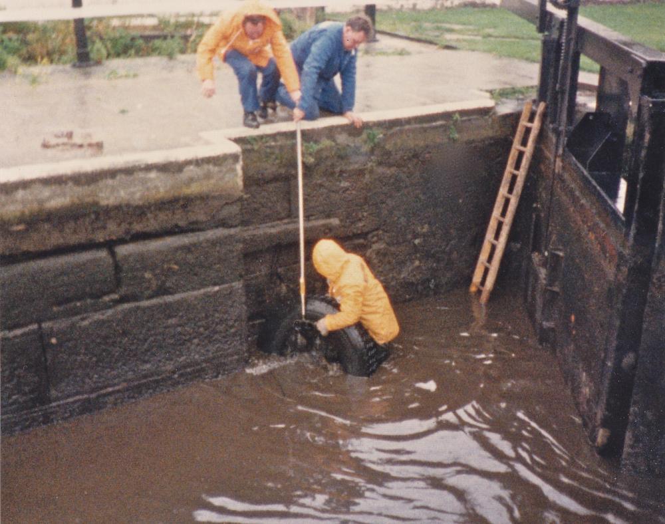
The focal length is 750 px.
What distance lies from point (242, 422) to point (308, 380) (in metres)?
0.75

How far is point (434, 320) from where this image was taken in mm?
7062

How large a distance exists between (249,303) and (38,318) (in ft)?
6.16

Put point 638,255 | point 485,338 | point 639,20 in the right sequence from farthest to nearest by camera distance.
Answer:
1. point 639,20
2. point 485,338
3. point 638,255

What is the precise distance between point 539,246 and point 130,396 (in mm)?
3827

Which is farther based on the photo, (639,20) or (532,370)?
(639,20)

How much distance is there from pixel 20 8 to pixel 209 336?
6.33 meters

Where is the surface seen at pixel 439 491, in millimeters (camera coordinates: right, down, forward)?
(685, 1461, 4801)

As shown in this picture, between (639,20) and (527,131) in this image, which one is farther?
(639,20)

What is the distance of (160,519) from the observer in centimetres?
461

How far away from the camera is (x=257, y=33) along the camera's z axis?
20.7ft

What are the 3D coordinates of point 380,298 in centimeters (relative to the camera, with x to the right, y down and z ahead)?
(40, 30, 619)

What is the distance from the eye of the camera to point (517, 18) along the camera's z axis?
14.0 m

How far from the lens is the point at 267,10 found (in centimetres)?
618

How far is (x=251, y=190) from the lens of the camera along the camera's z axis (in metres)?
6.19

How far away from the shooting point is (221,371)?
19.9 feet

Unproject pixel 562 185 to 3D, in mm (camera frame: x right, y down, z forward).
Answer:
(1884, -623, 6156)

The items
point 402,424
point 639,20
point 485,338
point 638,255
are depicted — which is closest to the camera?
point 638,255

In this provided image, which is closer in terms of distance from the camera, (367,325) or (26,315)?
(26,315)

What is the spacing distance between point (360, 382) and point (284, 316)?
87 centimetres

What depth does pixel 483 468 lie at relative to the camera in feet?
16.4

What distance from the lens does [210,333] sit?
588cm

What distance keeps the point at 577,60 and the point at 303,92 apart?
225 cm
